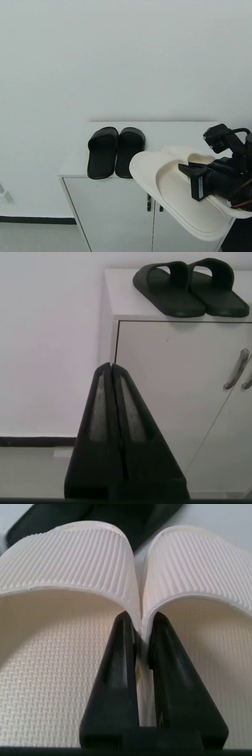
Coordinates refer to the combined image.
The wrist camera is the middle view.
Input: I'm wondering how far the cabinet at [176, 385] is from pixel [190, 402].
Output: Approximately 7.4 cm
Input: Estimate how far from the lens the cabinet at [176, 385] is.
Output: Approximately 49.6 cm
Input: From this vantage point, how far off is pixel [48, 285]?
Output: Approximately 61.5 cm
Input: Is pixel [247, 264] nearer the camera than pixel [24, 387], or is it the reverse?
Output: Pixel [247, 264]
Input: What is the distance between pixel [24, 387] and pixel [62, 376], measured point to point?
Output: Approximately 15.7 cm
